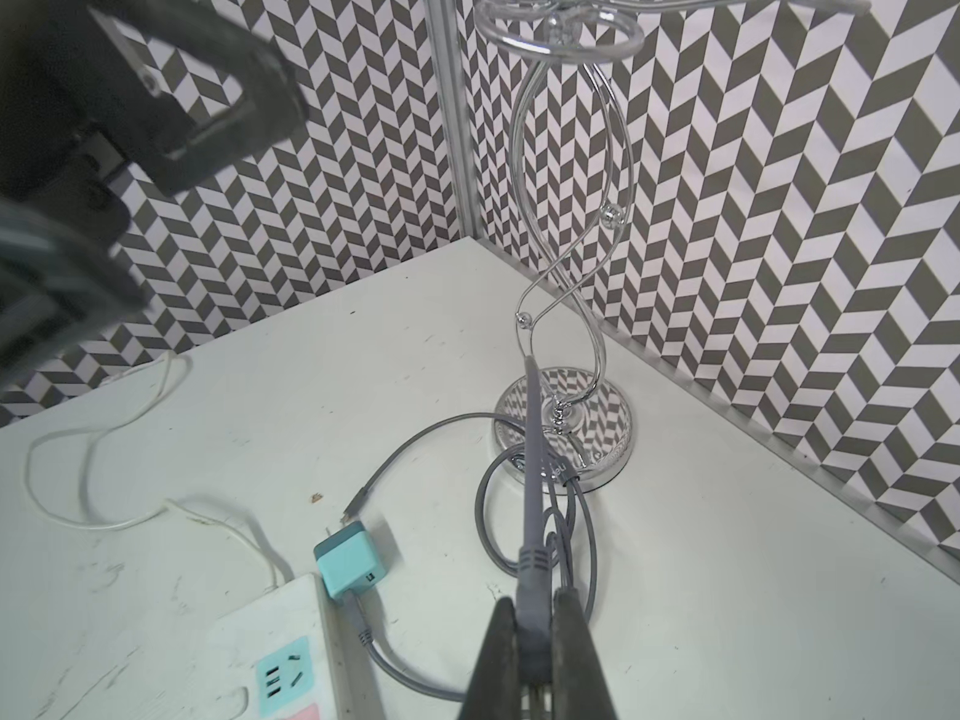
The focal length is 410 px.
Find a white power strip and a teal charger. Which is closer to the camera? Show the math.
White power strip: at (282, 690), depth ≈ 27.1 cm
Teal charger: at (348, 557), depth ≈ 32.8 cm
Comparison: 27.1 < 32.8
Closer to the camera: white power strip
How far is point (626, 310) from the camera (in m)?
0.488
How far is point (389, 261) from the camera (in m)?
0.722
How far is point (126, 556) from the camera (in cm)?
36.4
